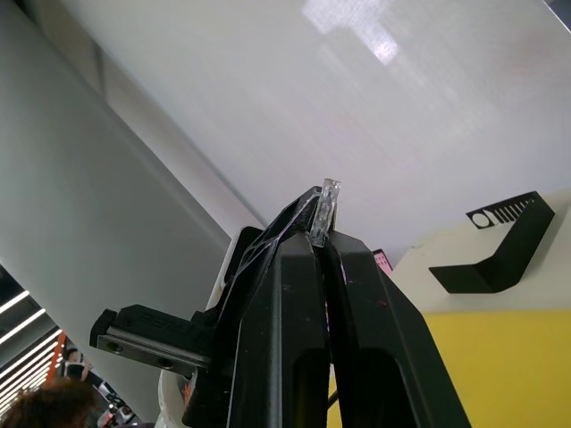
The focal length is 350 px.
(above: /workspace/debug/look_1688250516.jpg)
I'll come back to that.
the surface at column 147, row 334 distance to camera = 125 mm
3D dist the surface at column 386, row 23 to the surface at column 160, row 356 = 786 mm
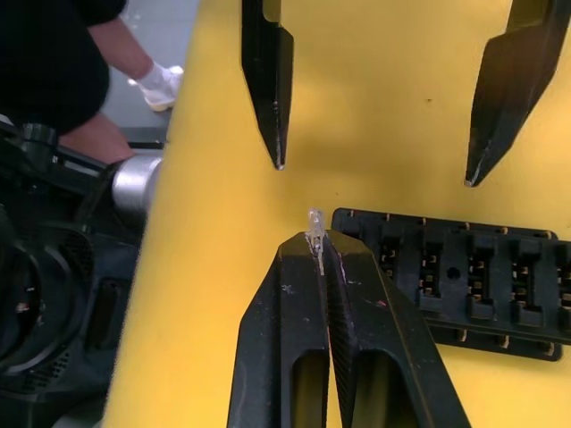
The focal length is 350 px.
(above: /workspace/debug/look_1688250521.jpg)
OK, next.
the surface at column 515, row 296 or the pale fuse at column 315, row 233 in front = The pale fuse at column 315, row 233
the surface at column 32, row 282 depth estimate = 209 mm
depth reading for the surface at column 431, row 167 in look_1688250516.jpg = 840 mm
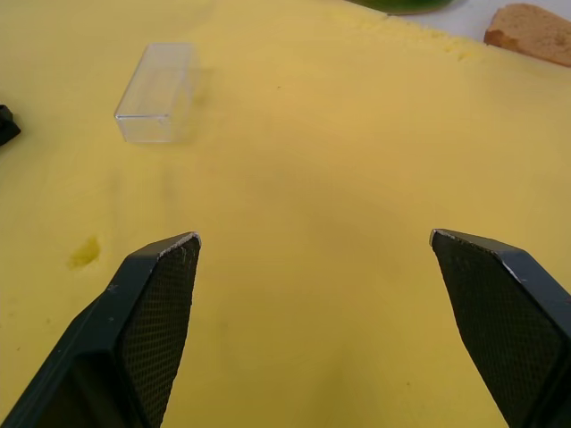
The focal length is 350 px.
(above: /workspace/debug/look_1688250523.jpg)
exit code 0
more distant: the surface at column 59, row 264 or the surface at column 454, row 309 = The surface at column 59, row 264
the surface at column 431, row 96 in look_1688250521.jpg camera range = 168 mm
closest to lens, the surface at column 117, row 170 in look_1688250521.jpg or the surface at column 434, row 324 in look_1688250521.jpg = The surface at column 434, row 324 in look_1688250521.jpg
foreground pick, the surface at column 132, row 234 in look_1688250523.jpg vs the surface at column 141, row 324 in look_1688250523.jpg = The surface at column 141, row 324 in look_1688250523.jpg
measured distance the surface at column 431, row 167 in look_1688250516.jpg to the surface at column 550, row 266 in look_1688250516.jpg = 432 mm
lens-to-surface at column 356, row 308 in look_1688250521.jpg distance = 65 mm
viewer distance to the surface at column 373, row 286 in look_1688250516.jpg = 68 mm
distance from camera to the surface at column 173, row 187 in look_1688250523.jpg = 203 mm
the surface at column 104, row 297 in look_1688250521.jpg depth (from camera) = 253 mm
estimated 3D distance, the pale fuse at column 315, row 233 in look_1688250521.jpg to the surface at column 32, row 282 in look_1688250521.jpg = 198 mm
